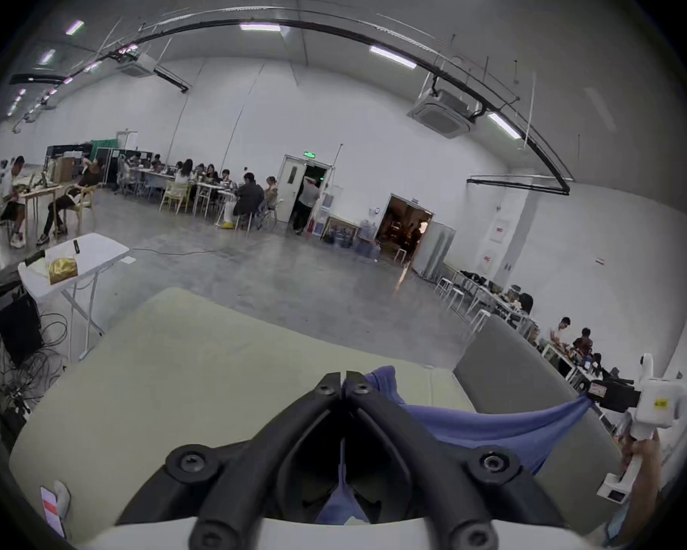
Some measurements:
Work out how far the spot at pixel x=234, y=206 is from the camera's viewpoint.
3.90 m

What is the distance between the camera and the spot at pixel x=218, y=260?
2.66 m

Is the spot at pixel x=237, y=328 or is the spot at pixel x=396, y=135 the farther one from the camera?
The spot at pixel x=396, y=135

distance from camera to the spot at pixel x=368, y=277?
4.56 m

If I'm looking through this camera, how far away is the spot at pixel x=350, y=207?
6.43 m

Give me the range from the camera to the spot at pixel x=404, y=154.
5.95 m

